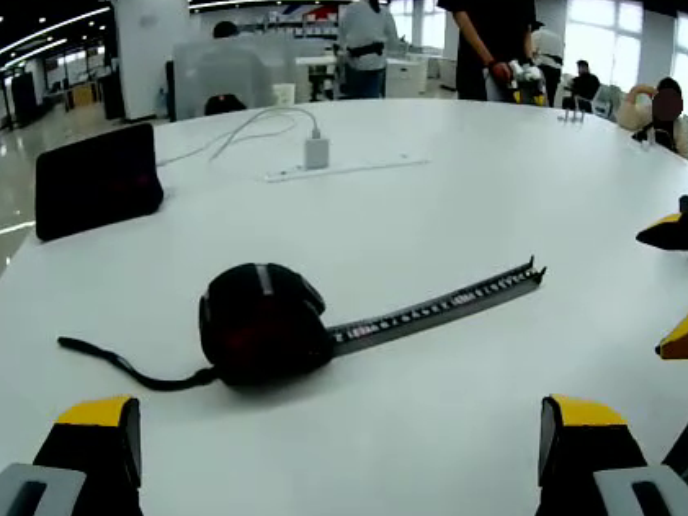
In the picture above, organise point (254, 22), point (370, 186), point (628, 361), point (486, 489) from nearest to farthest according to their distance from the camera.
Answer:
point (486, 489)
point (628, 361)
point (370, 186)
point (254, 22)

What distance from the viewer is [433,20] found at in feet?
16.503

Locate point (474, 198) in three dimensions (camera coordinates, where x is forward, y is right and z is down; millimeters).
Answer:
(504, 202, -91)

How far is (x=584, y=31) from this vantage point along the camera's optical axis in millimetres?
3963

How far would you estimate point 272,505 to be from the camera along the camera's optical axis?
0.576ft

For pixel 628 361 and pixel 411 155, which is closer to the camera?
pixel 628 361

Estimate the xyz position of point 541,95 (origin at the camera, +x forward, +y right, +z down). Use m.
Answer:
(1.313, 0.936, -0.763)

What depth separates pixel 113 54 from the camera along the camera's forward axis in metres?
3.469

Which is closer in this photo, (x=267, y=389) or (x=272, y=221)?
(x=267, y=389)

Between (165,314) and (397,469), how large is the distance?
252 mm

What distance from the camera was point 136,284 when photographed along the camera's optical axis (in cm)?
34.1

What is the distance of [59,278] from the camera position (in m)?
0.342

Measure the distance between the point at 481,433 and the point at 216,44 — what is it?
4.232ft

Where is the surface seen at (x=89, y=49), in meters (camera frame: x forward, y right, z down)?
(3.439, -3.898, -3.086)

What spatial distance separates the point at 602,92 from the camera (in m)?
3.386

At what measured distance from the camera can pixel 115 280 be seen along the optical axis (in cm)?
34.5

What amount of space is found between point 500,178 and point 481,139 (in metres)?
0.260

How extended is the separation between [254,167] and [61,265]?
37.5 centimetres

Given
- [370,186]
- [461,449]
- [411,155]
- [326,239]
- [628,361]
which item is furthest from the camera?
[411,155]

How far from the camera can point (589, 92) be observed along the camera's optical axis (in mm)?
3591

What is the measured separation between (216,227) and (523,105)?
1.507m

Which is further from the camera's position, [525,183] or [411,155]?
[411,155]

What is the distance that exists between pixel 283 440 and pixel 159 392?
0.108 meters
